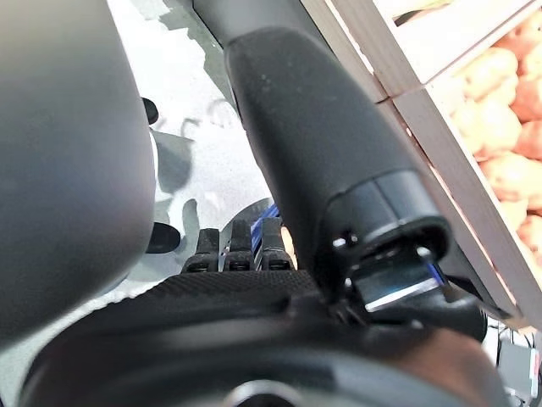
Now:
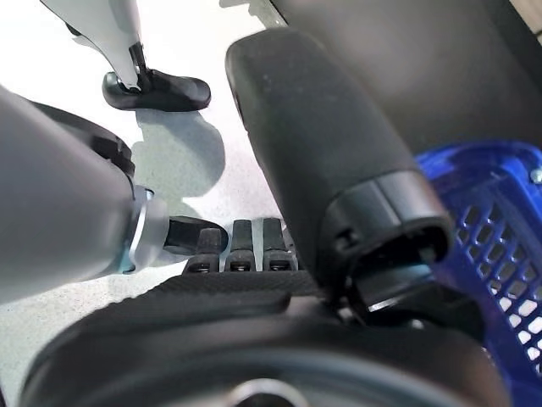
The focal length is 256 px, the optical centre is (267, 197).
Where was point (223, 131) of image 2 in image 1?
[170, 145]
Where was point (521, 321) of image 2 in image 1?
hidden
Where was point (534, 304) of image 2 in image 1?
hidden
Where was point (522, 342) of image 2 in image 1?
hidden
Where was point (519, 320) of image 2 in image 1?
hidden
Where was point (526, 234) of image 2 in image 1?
hidden
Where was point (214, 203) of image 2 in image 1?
[167, 208]
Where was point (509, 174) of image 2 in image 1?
hidden
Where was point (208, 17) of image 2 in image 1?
[150, 41]
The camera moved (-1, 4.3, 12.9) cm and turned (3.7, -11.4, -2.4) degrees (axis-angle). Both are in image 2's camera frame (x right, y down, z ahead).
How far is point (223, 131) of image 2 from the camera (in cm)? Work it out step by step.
Same point in image 1: (170, 145)
Lens distortion: small
Without the rotation = (170, 145) rotated by (-3.7, 11.4, 2.4) degrees = (227, 162)
Disparity in y = 162 - 131 = 31 px
Pixels from centre = 162 - 197 = -35 px
Depth = (focal length * move down - pixels from centre * move ahead) / disparity = (256 * 4.3 - (-35) * 12.9) / 31 = (1100.8 - (-451.5)) / 31 = 1552.3 / 31 = 50.1 cm
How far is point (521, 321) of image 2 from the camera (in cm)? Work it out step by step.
Same point in image 1: hidden, so can't triangulate
Estimated depth: about 31.0 cm
